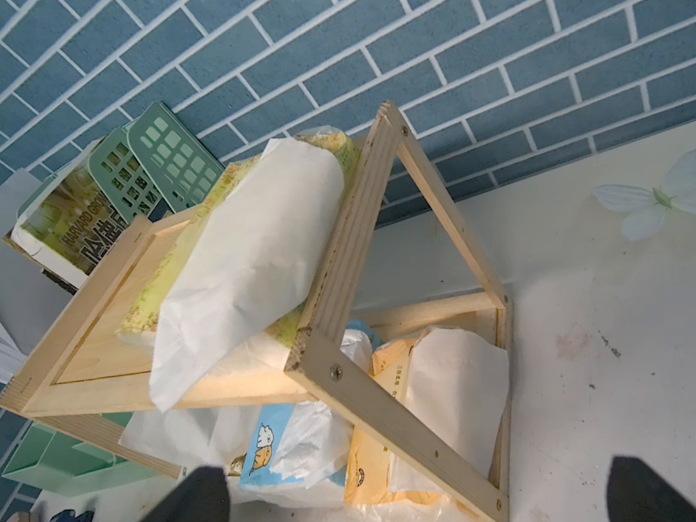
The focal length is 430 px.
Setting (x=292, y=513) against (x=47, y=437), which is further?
(x=47, y=437)

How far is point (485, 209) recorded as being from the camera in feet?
1.671

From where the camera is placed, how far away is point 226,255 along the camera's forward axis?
7.86 inches

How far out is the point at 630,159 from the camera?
1.378 feet

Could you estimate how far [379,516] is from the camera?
0.313 metres

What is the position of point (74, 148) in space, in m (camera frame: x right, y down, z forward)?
(-0.405, -0.161, 0.703)

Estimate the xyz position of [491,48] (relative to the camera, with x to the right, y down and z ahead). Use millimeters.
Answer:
(153, -209, 425)

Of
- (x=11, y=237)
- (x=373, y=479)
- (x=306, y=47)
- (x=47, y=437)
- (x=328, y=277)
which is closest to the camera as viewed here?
(x=328, y=277)

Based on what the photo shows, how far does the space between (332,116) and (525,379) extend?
36.5 cm

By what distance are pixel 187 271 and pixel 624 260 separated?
361mm

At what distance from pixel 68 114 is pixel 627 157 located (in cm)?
73.4

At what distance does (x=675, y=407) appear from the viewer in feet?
0.921

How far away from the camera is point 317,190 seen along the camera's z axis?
0.711 ft

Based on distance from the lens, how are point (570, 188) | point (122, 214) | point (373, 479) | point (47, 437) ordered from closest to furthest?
1. point (373, 479)
2. point (570, 188)
3. point (122, 214)
4. point (47, 437)

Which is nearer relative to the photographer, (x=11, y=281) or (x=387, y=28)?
(x=387, y=28)

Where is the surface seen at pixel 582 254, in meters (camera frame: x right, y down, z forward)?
(0.231, -0.006, 0.393)

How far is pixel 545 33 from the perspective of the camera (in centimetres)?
39.9

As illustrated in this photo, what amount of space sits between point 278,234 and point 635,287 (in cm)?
31.7

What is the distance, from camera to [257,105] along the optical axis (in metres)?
0.559

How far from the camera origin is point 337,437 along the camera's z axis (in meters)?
0.348

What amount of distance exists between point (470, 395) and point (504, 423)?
0.157 feet

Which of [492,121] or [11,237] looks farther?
[11,237]

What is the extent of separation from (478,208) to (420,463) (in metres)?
0.347
